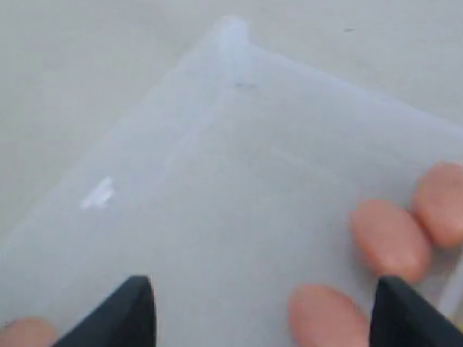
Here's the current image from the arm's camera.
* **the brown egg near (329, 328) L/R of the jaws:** Right.
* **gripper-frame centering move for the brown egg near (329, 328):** Right 3.6 centimeters, down 11.5 centimeters.
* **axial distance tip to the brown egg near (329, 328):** 14.8 centimeters.
